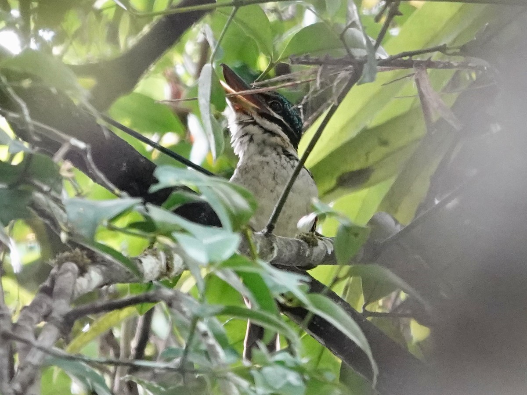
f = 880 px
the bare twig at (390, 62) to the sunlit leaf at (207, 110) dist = 19.4 centimeters.
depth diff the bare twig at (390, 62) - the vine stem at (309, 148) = 11.0 centimeters.
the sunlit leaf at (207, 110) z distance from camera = 70.1 centimeters.
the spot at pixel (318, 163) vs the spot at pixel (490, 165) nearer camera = The spot at pixel (490, 165).
